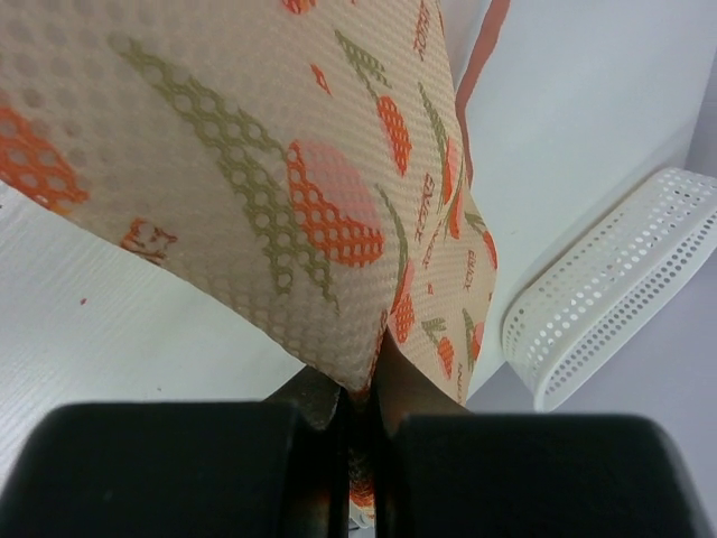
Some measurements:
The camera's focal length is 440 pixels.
For this photo, is the spot at pixel (x=62, y=233) or the spot at pixel (x=500, y=39) closer to the camera?
A. the spot at pixel (x=62, y=233)
B. the spot at pixel (x=500, y=39)
Answer: A.
For this photo, is the spot at pixel (x=304, y=342) or the spot at pixel (x=429, y=350) closer to the camera?
A. the spot at pixel (x=429, y=350)
B. the spot at pixel (x=304, y=342)
Answer: B.
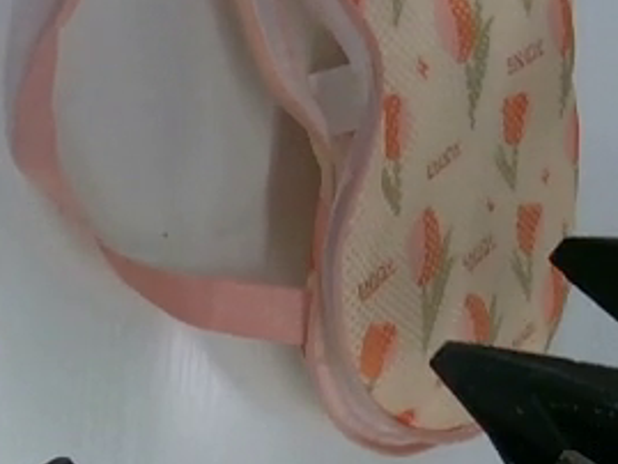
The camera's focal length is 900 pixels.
For this photo, is the spot at pixel (x=286, y=327) or the spot at pixel (x=593, y=93) closer to the camera?
A. the spot at pixel (x=593, y=93)
B. the spot at pixel (x=286, y=327)
Answer: B.
For this photo, is the spot at pixel (x=469, y=352) or the spot at pixel (x=410, y=322) closer to the camera?
A. the spot at pixel (x=410, y=322)
B. the spot at pixel (x=469, y=352)
Answer: B.
